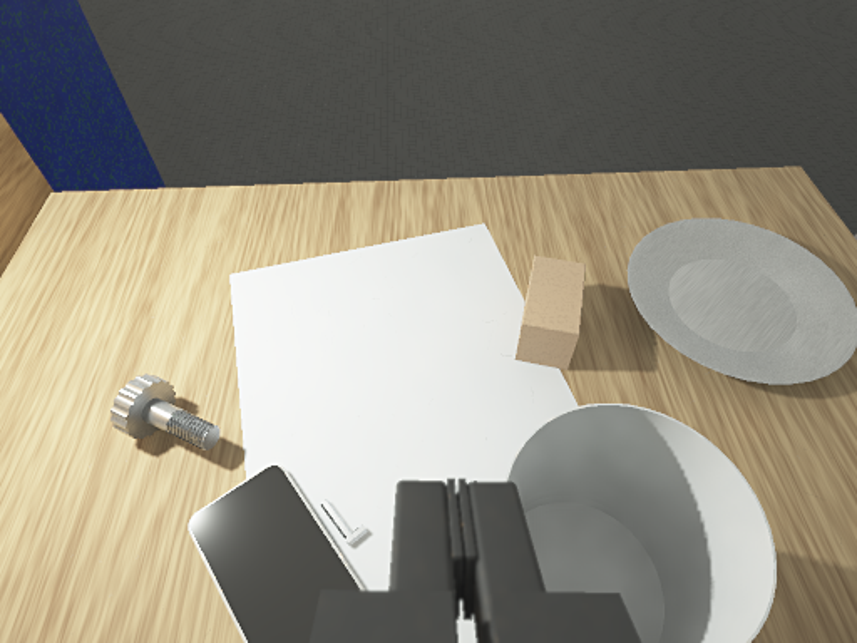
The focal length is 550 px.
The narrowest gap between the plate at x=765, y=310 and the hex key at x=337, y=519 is 286 mm.
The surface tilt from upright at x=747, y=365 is 68 deg.
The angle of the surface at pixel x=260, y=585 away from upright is 90 deg.
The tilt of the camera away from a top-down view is 38 deg.
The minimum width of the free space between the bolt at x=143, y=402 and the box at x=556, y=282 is 244 mm.
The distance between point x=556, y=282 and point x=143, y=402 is 339 mm.
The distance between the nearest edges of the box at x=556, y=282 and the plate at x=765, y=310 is 46 mm.
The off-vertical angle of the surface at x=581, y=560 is 90 deg.
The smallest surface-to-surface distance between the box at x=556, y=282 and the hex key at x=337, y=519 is 186 mm.
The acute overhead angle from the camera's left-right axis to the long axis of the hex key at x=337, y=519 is 50 deg.
